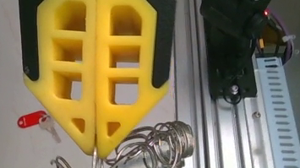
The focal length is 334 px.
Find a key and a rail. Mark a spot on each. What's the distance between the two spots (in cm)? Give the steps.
Key: at (31, 122), depth ≈ 53.5 cm
Rail: at (279, 113), depth ≈ 49.7 cm
Gap across the image ≈ 38.1 cm
Depth gap = 53.5 - 49.7 = 3.8 cm
Distance = √(gap across the image² + depth gap²) = √(38.1² + 3.8²) = 38.3 cm
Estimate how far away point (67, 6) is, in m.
0.111
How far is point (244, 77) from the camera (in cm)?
51.9
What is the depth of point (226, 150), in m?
0.481
